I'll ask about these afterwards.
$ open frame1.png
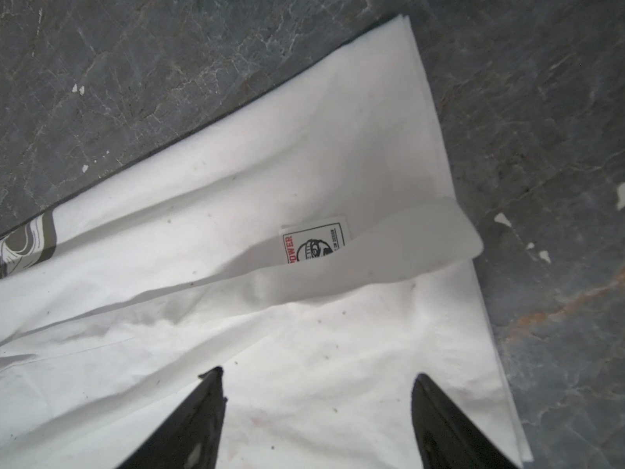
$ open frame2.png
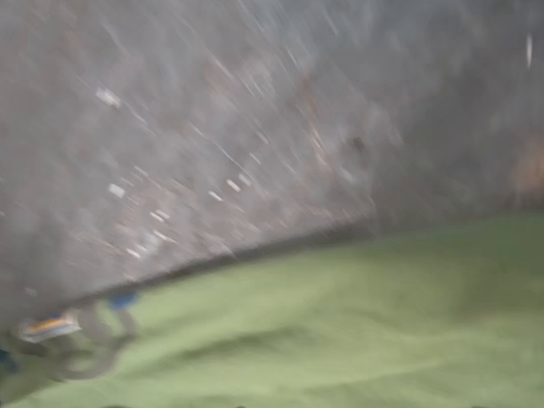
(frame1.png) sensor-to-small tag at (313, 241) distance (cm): 15.2
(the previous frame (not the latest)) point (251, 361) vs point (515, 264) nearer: point (515, 264)
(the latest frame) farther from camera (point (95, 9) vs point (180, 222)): point (95, 9)
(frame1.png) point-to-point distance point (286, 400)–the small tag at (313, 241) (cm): 9.6
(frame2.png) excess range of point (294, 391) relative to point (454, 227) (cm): 3.6
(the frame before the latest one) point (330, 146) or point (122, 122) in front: point (330, 146)
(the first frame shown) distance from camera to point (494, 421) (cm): 13.4
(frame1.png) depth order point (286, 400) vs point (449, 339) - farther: point (286, 400)
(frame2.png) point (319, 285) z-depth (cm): 15.2
